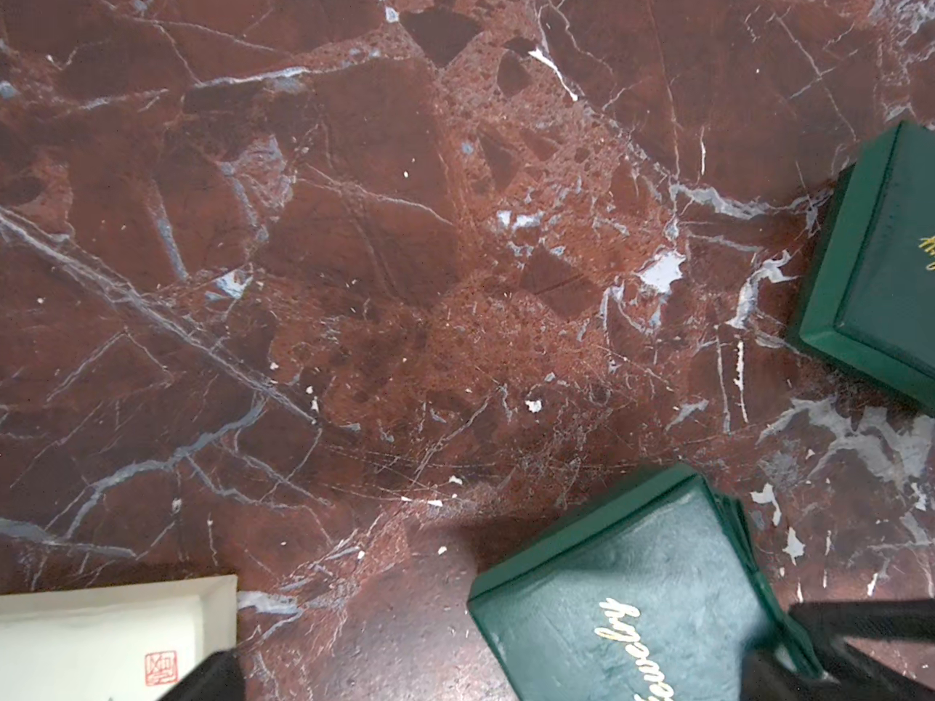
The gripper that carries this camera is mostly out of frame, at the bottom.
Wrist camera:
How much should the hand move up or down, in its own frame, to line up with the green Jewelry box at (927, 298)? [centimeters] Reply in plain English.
You need 3.8cm up.
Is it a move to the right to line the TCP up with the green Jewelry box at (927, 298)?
Yep.
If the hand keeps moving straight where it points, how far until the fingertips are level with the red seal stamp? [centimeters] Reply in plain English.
3.2cm along the approach axis.
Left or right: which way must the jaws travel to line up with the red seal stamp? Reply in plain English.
The answer is left.
